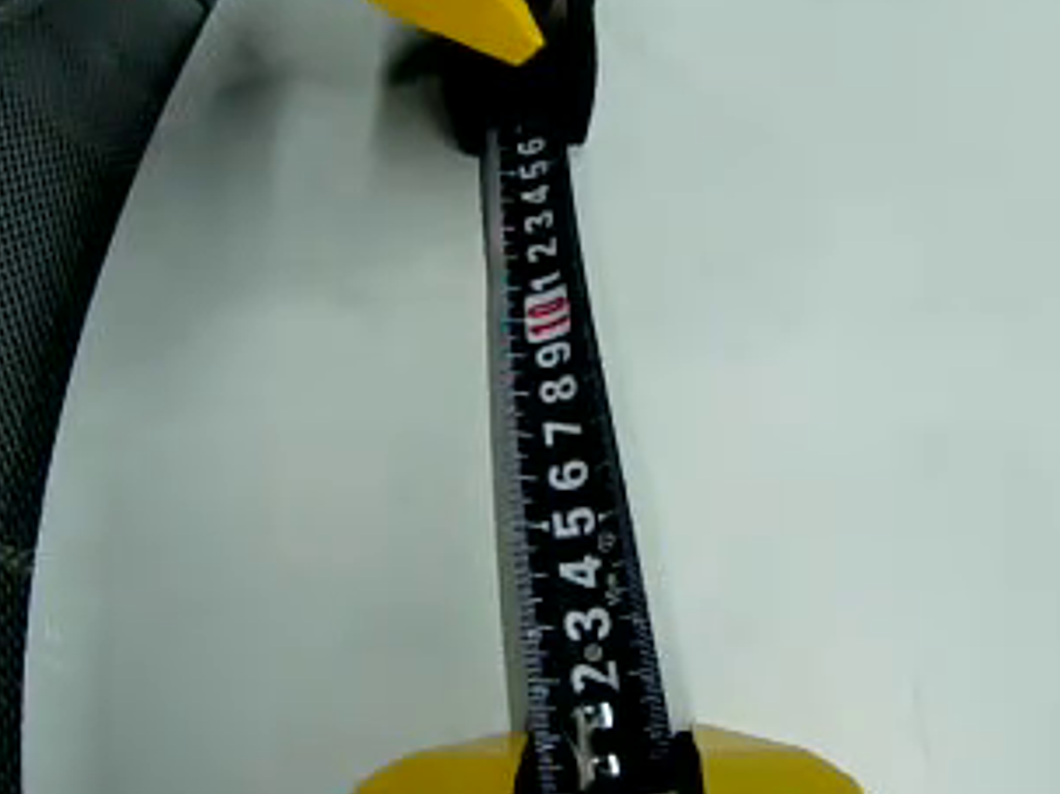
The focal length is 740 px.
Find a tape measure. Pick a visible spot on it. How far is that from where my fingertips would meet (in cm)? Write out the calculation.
Where the fingertips would meet: pixel (606, 727), depth ≈ 12.5 cm
Tape measure: pixel (575, 603), depth ≈ 12.8 cm
Ahead = object depth - fingertip depth = 12.8 - 12.5 = 0.3 cm
Right of the fingertips ≈ -0.6 cm
Down from the fingertips ≈ -2.4 cm
Straight-line distance = sqrt(ahead^2 + right^2 + down^2) = sqrt(0.3^2 + (-0.6)^2 + (-2.4)^2) = 2.5 cm
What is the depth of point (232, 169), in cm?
21.4
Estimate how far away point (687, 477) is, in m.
0.151
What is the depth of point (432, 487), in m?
0.153
